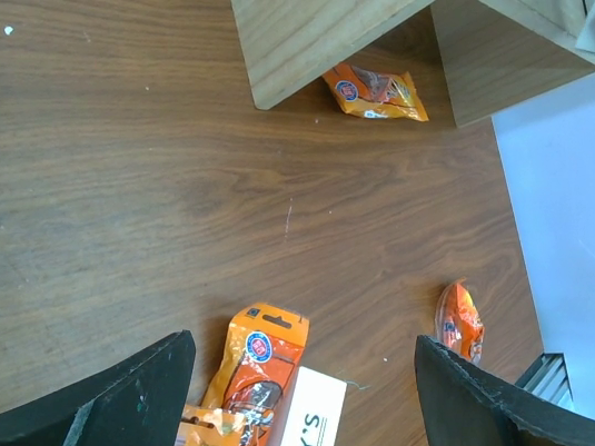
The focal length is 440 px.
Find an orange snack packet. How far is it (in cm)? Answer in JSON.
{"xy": [458, 325], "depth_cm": 55.3}
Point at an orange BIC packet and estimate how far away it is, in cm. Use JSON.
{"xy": [369, 95], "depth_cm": 47.8}
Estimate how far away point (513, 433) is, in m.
0.07
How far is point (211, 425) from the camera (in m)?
0.30
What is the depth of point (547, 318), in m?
0.84
